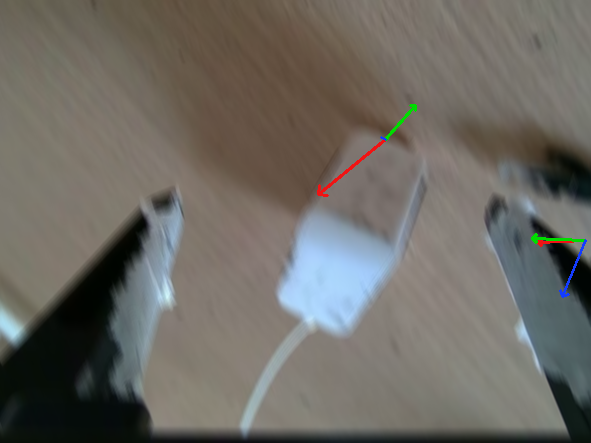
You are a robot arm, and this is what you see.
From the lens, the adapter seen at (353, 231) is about 11.4 centimeters away.
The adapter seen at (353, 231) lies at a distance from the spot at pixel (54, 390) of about 7.8 centimeters.
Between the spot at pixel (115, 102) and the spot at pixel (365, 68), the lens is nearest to the spot at pixel (365, 68).
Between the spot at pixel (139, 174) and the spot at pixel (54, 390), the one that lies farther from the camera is the spot at pixel (139, 174).
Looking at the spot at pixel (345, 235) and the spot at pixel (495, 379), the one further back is the spot at pixel (495, 379).
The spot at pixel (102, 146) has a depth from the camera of 20.7 centimeters.
